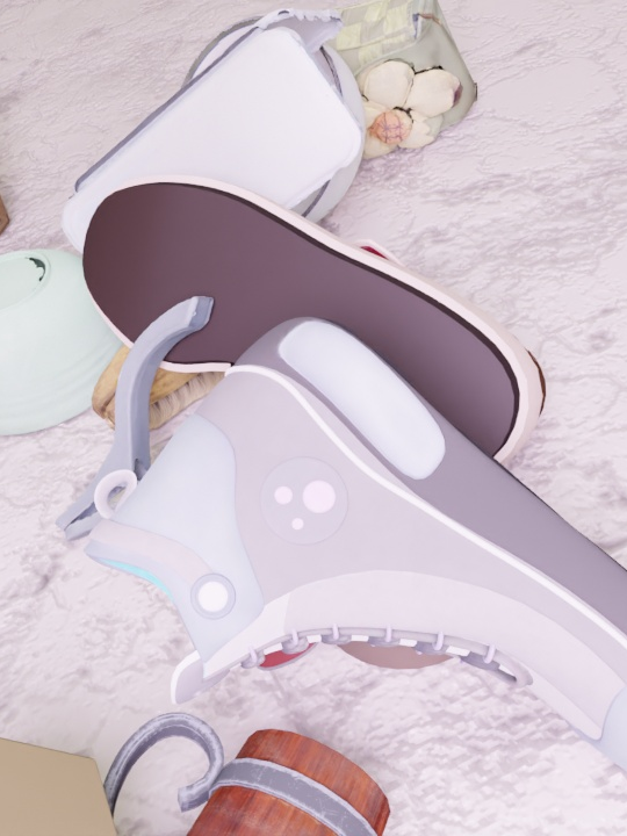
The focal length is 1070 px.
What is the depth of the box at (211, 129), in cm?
68.8
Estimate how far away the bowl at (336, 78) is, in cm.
76.5
